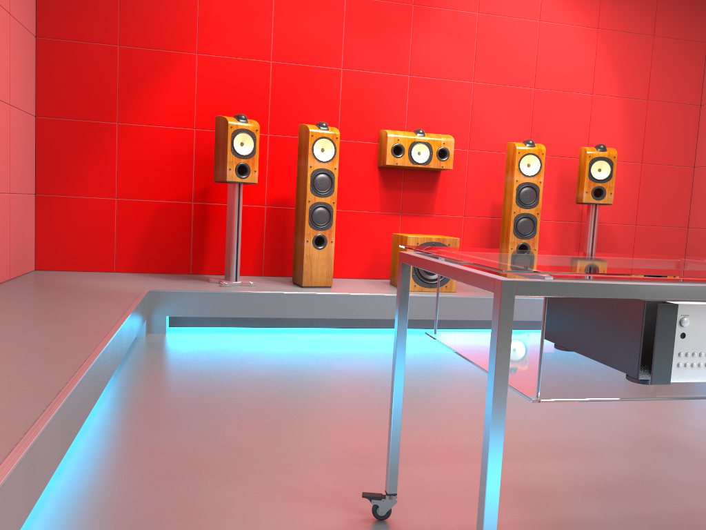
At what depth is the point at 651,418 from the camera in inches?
96.0

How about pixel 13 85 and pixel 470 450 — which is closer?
pixel 470 450

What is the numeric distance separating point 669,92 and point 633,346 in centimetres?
460

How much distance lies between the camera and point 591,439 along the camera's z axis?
85.6 inches

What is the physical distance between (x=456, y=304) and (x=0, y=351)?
102 inches

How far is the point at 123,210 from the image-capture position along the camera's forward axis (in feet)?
13.5

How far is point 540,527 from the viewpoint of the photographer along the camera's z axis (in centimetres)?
154

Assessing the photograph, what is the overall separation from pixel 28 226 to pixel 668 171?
4.80m

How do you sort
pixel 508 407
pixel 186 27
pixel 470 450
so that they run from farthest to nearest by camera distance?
pixel 186 27 → pixel 508 407 → pixel 470 450

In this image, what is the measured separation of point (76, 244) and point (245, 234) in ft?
3.66

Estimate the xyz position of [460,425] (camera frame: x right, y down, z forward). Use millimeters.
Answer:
(396, 588, 2245)

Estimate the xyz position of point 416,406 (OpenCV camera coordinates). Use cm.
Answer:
(25, 56, 243)

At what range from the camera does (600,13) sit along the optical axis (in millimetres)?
4728

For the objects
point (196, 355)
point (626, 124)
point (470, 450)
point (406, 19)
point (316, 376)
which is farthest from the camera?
point (626, 124)

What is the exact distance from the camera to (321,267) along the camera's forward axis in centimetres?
390

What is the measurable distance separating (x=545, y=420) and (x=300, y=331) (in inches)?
69.9

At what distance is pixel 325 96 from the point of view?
4.34 metres

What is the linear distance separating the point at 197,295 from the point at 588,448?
2266 millimetres

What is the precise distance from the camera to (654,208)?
5009 millimetres

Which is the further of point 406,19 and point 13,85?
point 406,19

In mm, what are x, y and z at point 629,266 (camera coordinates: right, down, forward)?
(524, 3, 1158)

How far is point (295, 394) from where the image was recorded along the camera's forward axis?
251 cm

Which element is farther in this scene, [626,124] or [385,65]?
[626,124]
